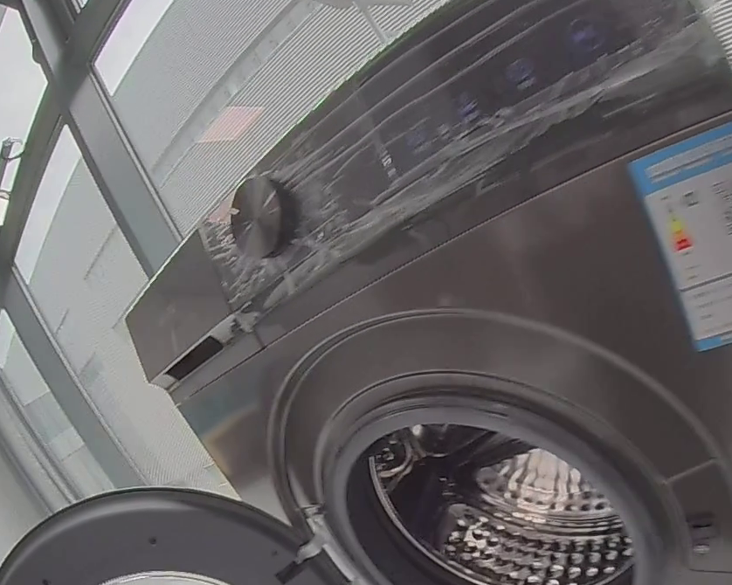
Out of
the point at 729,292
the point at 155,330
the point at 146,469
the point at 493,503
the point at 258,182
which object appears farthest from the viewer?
the point at 146,469

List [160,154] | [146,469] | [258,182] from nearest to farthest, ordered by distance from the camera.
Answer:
[258,182]
[160,154]
[146,469]

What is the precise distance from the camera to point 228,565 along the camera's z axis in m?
0.406

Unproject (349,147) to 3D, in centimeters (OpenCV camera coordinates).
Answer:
(-1.1, -9.1, 29.1)

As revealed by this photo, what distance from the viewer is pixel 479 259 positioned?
10.59 inches

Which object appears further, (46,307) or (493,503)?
(46,307)

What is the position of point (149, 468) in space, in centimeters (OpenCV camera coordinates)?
(-124.6, 92.4, 231.9)

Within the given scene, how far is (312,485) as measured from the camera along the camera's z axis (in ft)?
1.451

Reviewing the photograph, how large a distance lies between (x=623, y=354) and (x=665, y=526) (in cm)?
14.3

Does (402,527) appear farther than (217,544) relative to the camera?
Yes

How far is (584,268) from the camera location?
0.778 ft

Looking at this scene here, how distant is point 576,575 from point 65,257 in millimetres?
2441

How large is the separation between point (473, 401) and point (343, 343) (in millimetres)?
107

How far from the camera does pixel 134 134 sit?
1.583 m

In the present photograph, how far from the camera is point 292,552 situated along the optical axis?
430mm

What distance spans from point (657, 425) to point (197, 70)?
152.0 centimetres

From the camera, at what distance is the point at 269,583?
412mm

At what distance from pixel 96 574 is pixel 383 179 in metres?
0.453

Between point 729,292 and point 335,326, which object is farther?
point 335,326

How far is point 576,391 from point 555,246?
95mm

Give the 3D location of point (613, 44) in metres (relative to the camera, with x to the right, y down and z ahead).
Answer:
(0.111, -0.125, 0.194)

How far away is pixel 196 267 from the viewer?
1.338 feet

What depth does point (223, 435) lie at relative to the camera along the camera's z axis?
48.1 cm
